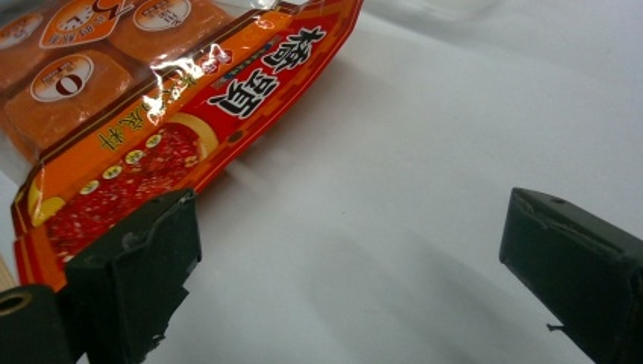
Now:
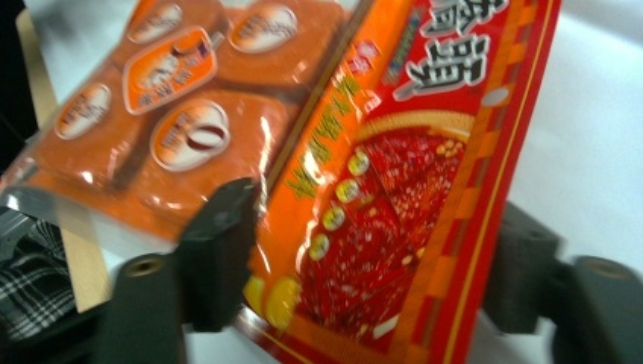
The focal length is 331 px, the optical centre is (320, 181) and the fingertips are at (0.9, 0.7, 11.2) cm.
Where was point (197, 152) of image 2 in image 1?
[57, 92]
